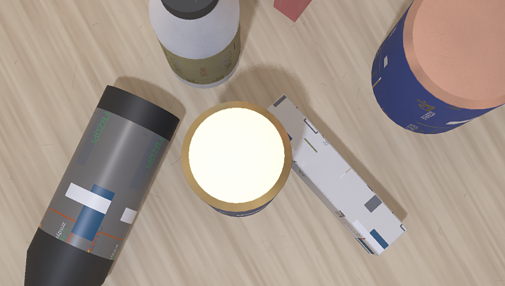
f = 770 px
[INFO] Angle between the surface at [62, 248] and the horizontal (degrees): 3
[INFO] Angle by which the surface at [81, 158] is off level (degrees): 40
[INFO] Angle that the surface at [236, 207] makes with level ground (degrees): 45
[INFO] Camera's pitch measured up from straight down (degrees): 7
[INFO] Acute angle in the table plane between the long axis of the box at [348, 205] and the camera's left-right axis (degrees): 48
